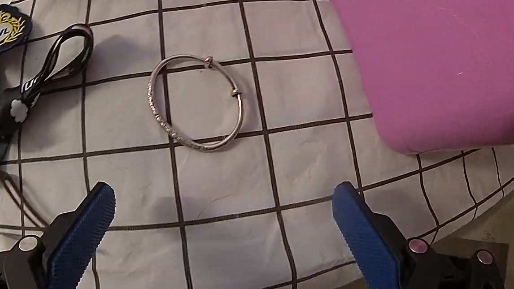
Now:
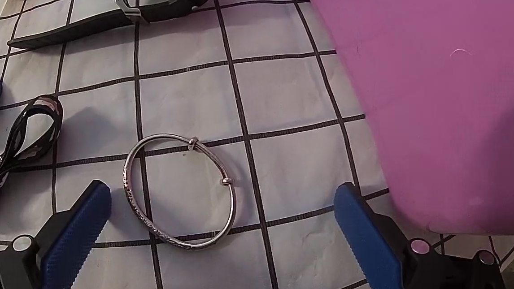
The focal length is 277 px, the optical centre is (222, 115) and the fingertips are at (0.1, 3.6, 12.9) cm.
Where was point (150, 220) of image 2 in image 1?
[170, 125]
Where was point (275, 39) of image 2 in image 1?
out of view
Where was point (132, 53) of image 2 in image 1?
out of view
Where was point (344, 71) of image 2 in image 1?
[336, 14]
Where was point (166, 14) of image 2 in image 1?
out of view
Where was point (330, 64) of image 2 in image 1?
[324, 7]
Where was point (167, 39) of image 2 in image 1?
out of view
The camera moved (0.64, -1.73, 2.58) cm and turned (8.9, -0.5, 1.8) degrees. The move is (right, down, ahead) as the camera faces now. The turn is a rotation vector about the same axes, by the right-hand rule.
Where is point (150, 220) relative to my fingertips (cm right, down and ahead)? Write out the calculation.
In image 1: (170, 125)
Lens distortion: too large to triangulate
Depth ≈ 10.8 cm
Right of the camera ≈ -3.0 cm
Down from the camera ≈ 4.5 cm
From the fingertips = (right, down, depth) − fingertips = (-3.0, 4.5, 10.8) − (0.1, 3.6, 12.9) = (-3.1, 0.9, -2.1) cm
Would closing now pinch that exact spot? maybe
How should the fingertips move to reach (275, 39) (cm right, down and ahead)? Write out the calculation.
In image 1: out of view, so can't triangulate
Depth ≈ 14.2 cm
Right of the camera = (x − centre x) × depth / focal length = (275 − 222) × 14.2 / 277 = 2.7 cm
Down from the camera = (y − centre y) × depth / focal length = (39 − 115) × 14.2 / 277 = -3.9 cm
From the fingertips = (right, down, depth) − fingertips = (2.7, -3.9, 14.2) − (0.1, 3.6, 12.9) = (2.6, -7.5, 1.3) cm
Would closing now pinch that exact spot? no
